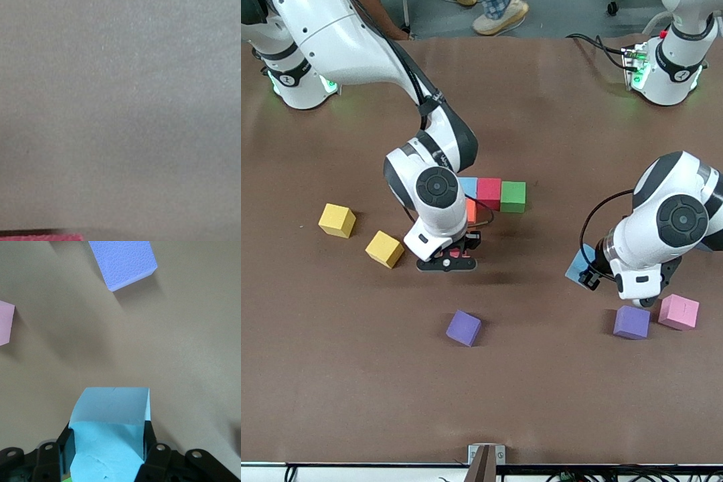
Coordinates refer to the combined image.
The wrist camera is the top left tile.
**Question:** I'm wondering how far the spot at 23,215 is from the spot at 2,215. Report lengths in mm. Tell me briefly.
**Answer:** Roughly 9 mm in a straight line.

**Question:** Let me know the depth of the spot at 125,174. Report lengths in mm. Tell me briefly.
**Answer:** Roughly 203 mm.

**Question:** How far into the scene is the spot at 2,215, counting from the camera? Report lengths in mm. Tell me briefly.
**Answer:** Somewhere near 192 mm.

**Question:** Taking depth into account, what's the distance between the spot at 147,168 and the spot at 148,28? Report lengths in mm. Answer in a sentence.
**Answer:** It comes to 59 mm.

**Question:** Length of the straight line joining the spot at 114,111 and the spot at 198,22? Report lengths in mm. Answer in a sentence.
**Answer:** The distance is about 51 mm.

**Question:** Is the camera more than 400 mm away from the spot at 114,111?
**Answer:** No

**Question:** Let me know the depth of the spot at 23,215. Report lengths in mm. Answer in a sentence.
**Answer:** It's about 194 mm away.

